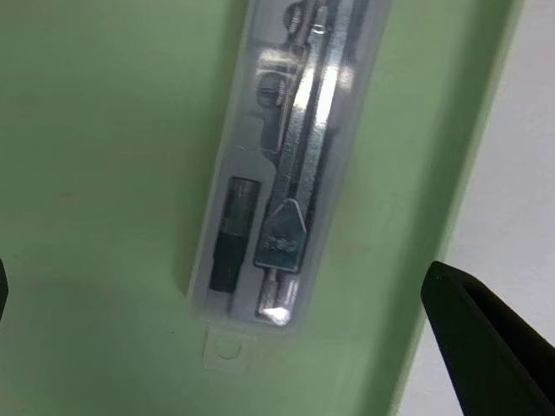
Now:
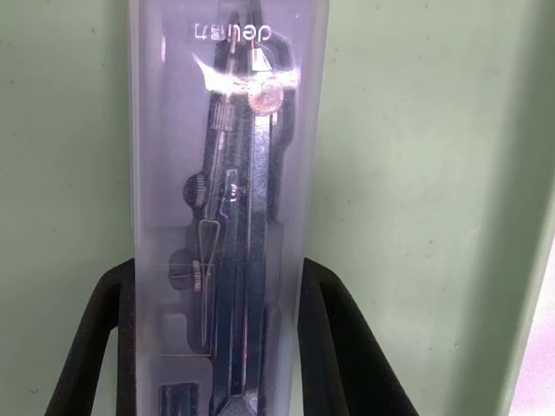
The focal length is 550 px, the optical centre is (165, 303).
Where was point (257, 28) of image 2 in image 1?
out of view
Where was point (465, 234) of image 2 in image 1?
[431, 100]
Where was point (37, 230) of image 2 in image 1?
[96, 52]
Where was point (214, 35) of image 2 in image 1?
out of view
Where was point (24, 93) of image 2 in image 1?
out of view
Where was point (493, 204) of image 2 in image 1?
[454, 77]
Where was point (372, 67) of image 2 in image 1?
out of view
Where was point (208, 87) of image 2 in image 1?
out of view
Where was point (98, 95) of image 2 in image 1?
out of view
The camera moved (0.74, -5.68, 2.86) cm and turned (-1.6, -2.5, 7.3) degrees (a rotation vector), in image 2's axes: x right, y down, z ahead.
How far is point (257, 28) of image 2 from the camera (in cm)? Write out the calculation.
Match in image 1: out of view, so can't triangulate
Depth ~ 12.0 cm
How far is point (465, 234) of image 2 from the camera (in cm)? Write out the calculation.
Match in image 1: (431, 100)
Lens distortion: small
With the camera's turn undone = (431, 100) rotated by (1.6, 2.5, -7.3) degrees = (434, 43)
Disparity in y = 43 - 234 = -191 px
Pixels from centre = 43 - 303 = -260 px
Depth = (focal length * move down - pixels from centre * move ahead) / disparity = (550 * (-5.68) - (-260) * 2.86) / (-191) = (-3124 - (-743.6)) / (-191) = -2380.4 / (-191) = 12.5 cm
